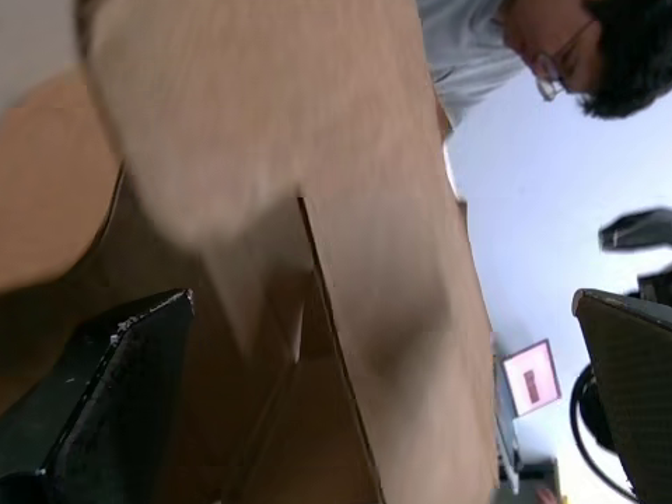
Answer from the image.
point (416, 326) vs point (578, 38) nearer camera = point (416, 326)
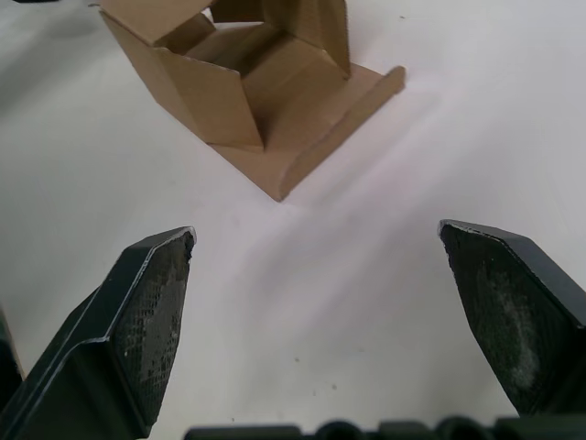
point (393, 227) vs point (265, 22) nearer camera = point (393, 227)
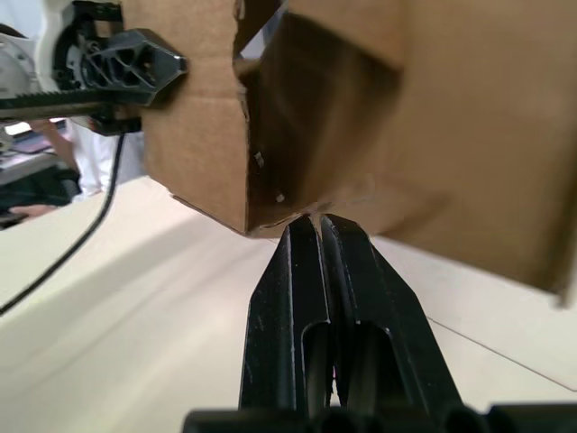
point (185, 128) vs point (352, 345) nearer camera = point (352, 345)
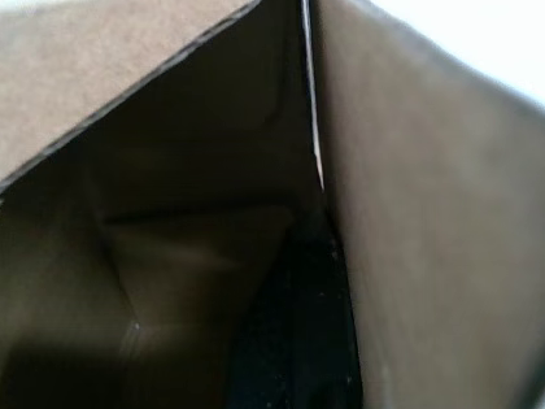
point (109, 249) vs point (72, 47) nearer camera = point (72, 47)
